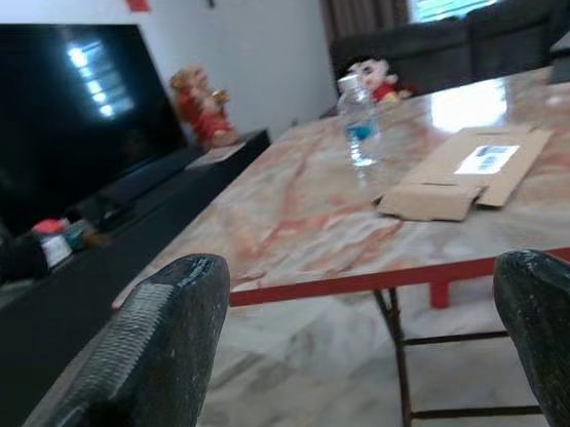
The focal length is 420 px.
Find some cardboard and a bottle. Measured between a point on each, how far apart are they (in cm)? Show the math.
Cardboard: pixel (480, 164), depth ≈ 50.9 cm
Bottle: pixel (356, 108), depth ≈ 63.1 cm
Offset across the image ≈ 17.9 cm
Depth offset = 63.1 - 50.9 = 12.2 cm
Total distance = √(offset across the image² + depth offset²) = √(17.9² + 12.2²) = 21.7 cm
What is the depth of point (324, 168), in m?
0.71
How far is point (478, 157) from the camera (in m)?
0.53
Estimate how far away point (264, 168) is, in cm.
82.5
